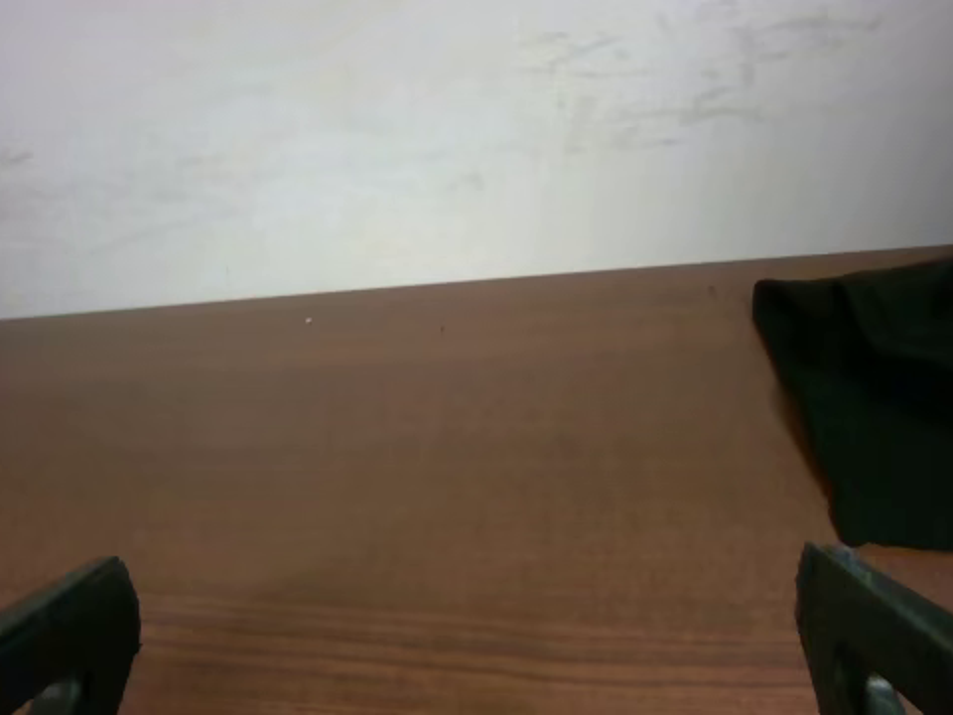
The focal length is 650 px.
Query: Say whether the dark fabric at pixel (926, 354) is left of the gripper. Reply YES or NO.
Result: NO
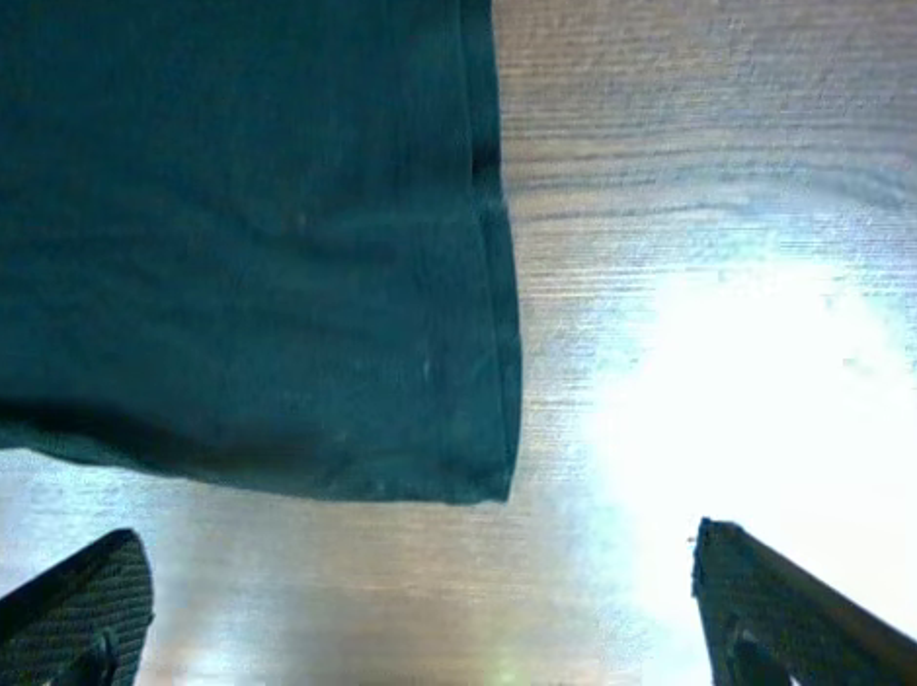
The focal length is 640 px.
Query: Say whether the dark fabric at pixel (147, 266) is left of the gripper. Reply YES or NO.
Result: YES
